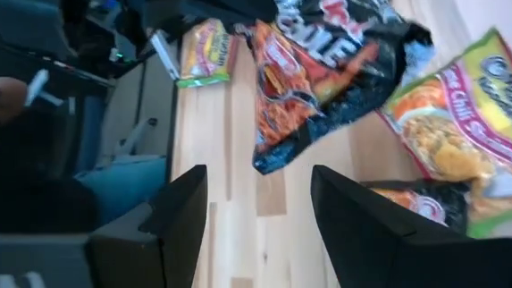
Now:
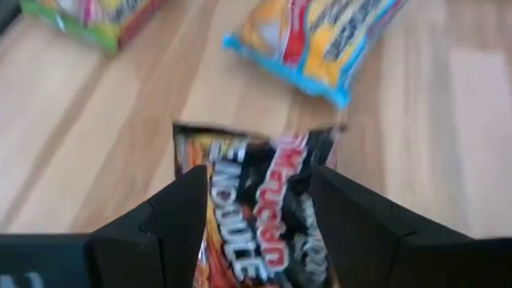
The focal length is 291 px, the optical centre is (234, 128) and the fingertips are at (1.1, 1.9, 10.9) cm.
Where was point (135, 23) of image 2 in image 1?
[231, 59]
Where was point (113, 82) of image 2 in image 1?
[238, 95]
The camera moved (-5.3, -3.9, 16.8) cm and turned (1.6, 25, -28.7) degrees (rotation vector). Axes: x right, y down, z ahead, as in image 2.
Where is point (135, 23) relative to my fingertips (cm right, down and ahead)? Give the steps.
Same point in image 1: (231, 59)
Lens distortion: small
Corrected for the turn = (231, 59) rotated by (-1.6, -25, 28.7) degrees = (137, 37)
Shift in y = 37 − 23 = 14 px
Pixels from centre = 37 − 128 = -91 px
Depth = (focal length × move down − pixels from centre × move ahead) ÷ shift = (291 × (-3.9) − (-91) × 16.8) ÷ 14 = (-1134.9 − (-1528.8)) ÷ 14 = 393.9 ÷ 14 = 28.1 cm
Right of the camera ≈ -9.7 cm
Down from the camera ≈ -10.1 cm
Offset = (right, down, depth) − fingertips = (-9.7, -10.1, 28.1) − (1.1, 1.9, 10.9) = (-10.8, -12.0, 17.2) cm
Between the fingers? no
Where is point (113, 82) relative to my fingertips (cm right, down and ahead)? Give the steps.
Same point in image 1: (238, 95)
Lens distortion: small, but the point shifts too little to triangulate reliably
Depth ≈ 27.3 cm
Right of the camera = (x − centre x) × depth ÷ focal length = (113 − 234) × 27.3 ÷ 291 = -11.4 cm
Down from the camera = (y − centre y) × depth ÷ focal length = (82 − 128) × 27.3 ÷ 291 = -4.3 cm
Offset = (right, down, depth) − fingertips = (-11.4, -4.3, 27.3) − (1.1, 1.9, 10.9) = (-12.5, -6.2, 16.4) cm
Between the fingers? no
